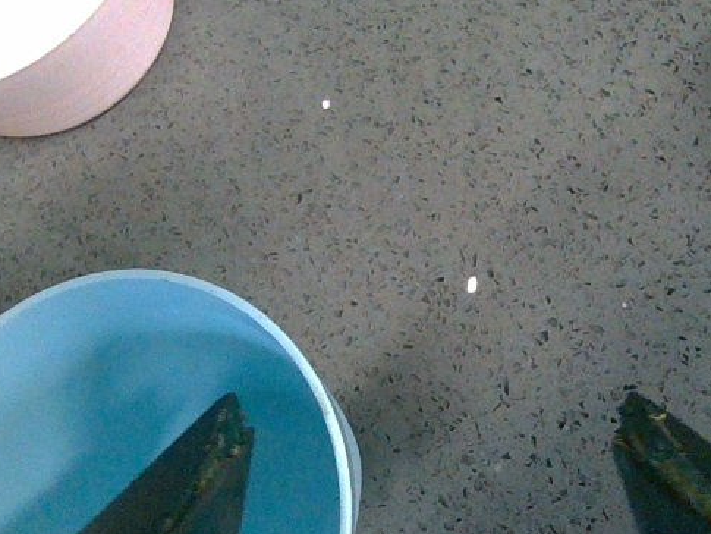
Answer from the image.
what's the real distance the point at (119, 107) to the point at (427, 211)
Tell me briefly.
12.2 centimeters

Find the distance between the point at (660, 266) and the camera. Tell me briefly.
About 17.1 centimeters from the camera.

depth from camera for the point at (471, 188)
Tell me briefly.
Around 18.7 centimeters.

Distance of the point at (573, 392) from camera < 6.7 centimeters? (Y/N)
N

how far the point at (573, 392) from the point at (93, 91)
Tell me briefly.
It's about 18.2 centimeters.

